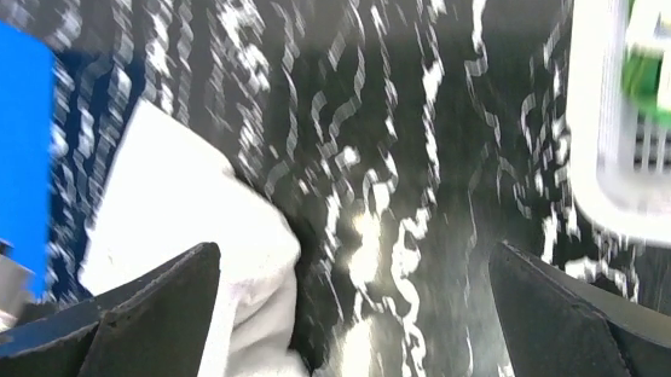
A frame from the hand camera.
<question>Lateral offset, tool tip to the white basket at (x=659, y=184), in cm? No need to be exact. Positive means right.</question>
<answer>+21</answer>
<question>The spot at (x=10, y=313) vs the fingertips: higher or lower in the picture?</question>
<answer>lower</answer>
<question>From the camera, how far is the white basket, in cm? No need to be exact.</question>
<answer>32</answer>
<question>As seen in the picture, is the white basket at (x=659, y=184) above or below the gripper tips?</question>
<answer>above</answer>
